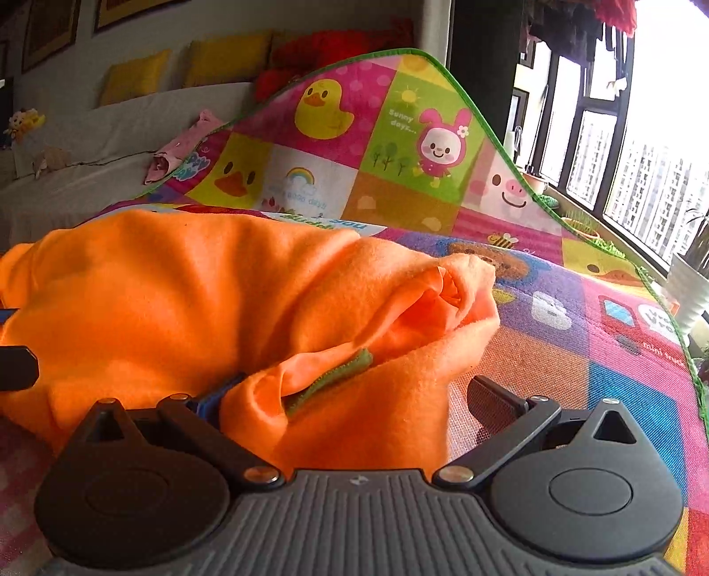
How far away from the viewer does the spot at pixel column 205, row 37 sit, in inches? Depth: 40.9 in.
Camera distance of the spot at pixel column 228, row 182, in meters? Roughly 0.668 m from the viewpoint.
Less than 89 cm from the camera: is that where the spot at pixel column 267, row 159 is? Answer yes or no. yes
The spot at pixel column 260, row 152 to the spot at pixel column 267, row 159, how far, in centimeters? Roughly 3.6 cm in a straight line.
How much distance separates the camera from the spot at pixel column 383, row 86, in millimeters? Its depth is about 487 mm.
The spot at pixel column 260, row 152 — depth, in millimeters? It's roughly 619 mm from the lens.
